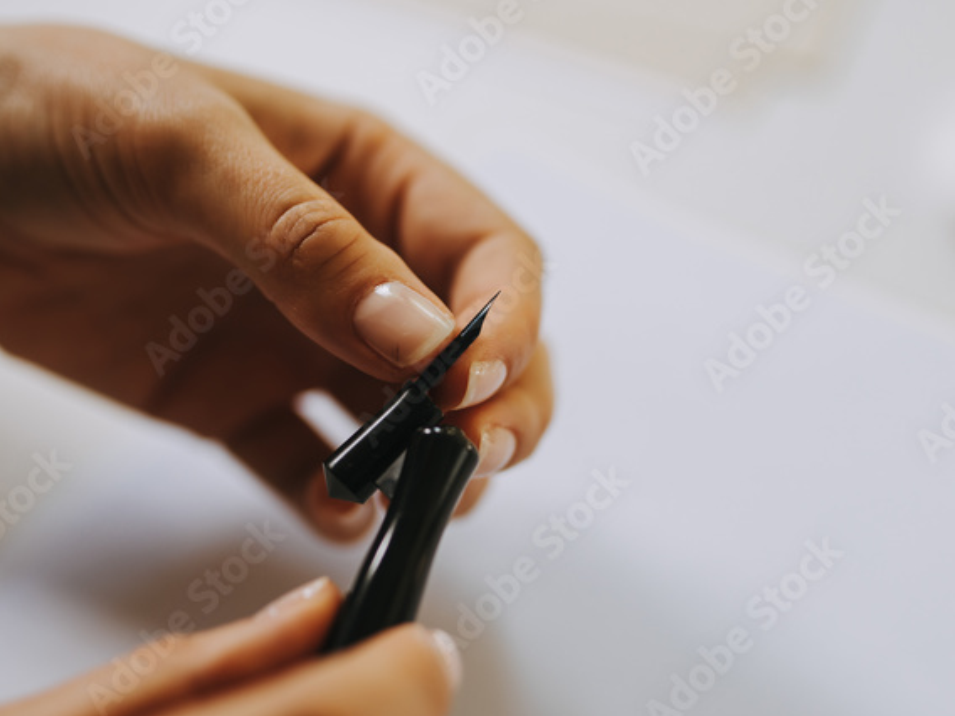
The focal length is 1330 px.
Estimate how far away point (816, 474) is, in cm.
32.9
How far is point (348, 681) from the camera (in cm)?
21.0
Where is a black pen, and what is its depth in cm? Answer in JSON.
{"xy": [411, 488], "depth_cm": 23.7}
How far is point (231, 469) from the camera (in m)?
0.337
